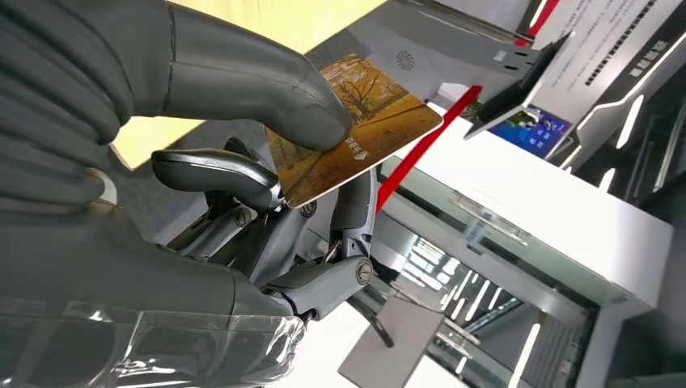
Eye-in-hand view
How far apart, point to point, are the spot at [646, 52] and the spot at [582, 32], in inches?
Approximately 44 in
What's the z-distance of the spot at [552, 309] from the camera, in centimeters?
Approximately 370 cm
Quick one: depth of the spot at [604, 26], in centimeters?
Approximately 644 cm
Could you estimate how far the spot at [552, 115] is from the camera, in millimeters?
Approximately 7679 mm
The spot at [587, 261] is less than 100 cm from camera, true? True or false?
False
